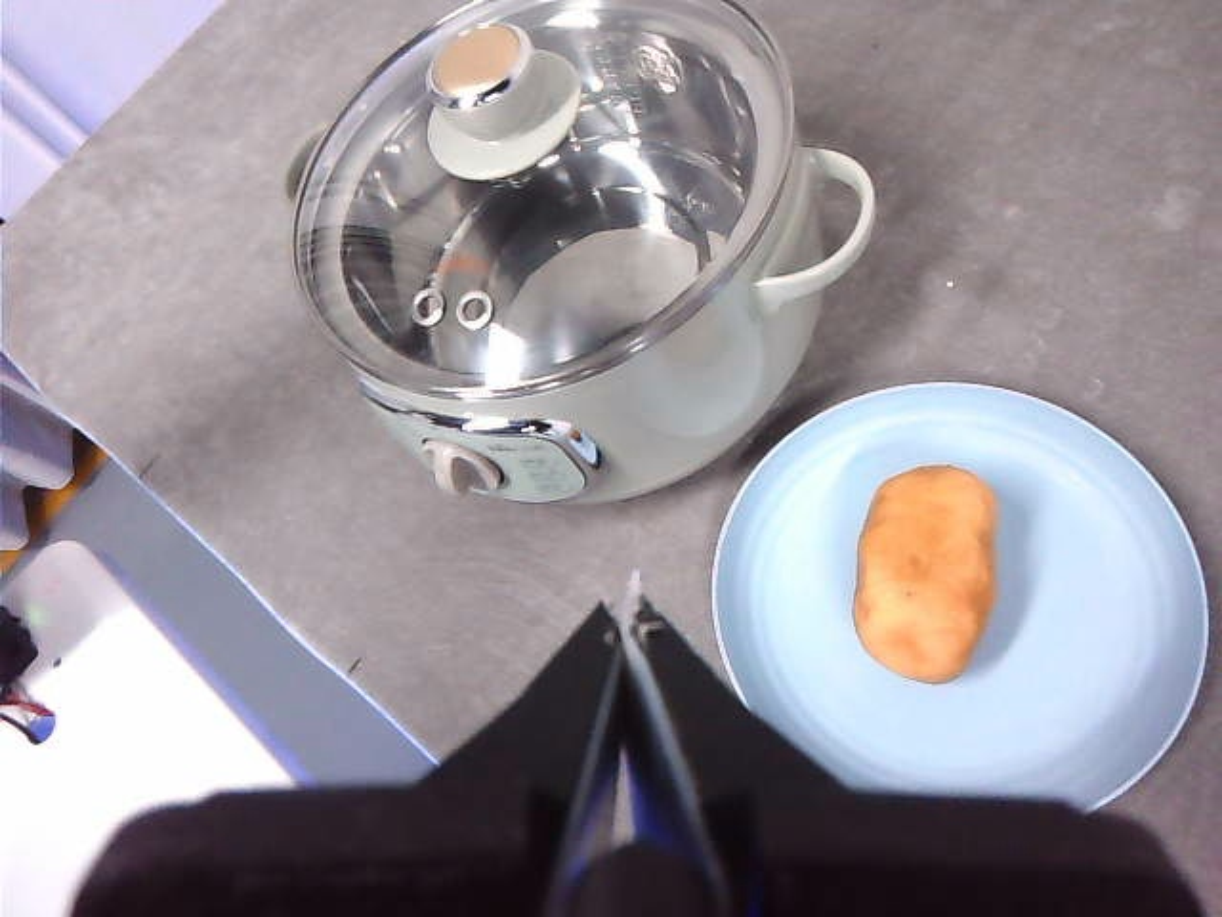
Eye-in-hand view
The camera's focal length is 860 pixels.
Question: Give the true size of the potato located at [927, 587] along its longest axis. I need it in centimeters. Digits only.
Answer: 9.0

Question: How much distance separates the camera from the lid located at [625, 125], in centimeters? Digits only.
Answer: 47.3

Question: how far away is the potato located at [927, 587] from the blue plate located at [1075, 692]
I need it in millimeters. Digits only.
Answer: 84

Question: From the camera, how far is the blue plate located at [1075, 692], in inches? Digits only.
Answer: 14.3

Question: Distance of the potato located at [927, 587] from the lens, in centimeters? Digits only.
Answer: 34.6

